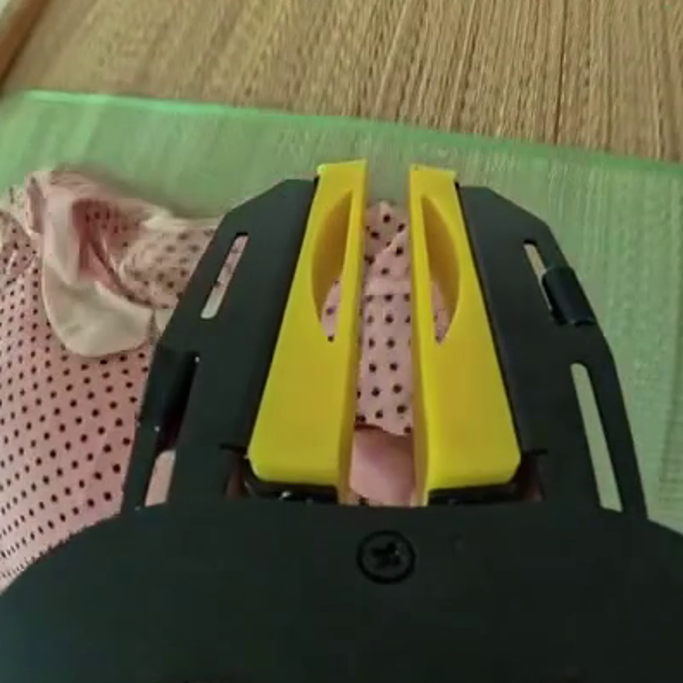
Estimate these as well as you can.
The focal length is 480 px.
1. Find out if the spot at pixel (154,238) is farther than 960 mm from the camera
No
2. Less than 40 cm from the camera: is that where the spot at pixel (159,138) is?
No
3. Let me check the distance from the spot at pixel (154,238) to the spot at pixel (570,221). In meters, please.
Around 0.463 m
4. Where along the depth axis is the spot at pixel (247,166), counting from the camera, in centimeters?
Around 52.9 cm
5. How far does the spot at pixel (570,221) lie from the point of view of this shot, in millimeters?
Around 433 mm
